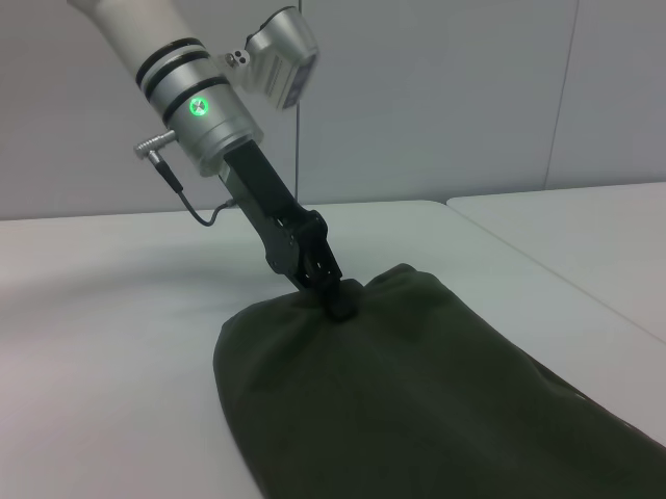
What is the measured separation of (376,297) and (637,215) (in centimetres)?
51.2

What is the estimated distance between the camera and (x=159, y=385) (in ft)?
1.493

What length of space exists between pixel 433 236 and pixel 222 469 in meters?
0.457

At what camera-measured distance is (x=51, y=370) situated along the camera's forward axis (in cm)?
46.5

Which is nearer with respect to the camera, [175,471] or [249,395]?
[175,471]

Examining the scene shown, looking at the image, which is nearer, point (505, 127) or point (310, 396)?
point (310, 396)

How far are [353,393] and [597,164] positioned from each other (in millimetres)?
747

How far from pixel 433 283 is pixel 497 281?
0.367 ft

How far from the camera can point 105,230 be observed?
0.732 metres

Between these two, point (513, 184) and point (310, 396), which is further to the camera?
point (513, 184)

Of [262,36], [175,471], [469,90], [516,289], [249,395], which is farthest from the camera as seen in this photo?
[469,90]

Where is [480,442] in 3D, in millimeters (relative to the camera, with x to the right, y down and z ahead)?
(88, 120, 396)

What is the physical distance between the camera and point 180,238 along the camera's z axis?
28.41 inches

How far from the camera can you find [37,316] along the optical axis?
537 millimetres

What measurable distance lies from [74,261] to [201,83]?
27.6 cm

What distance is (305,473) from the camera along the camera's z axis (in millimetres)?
368

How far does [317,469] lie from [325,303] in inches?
6.81

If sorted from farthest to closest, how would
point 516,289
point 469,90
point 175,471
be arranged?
point 469,90 > point 516,289 > point 175,471

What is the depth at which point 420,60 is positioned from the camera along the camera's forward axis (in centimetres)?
85.0

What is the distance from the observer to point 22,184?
0.729 m

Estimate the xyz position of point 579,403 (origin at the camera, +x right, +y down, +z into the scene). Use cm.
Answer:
(16.2, 10.3, 42.8)

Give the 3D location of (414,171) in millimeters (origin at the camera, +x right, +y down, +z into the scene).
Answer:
(109, -116, 910)

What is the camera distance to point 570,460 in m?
0.386
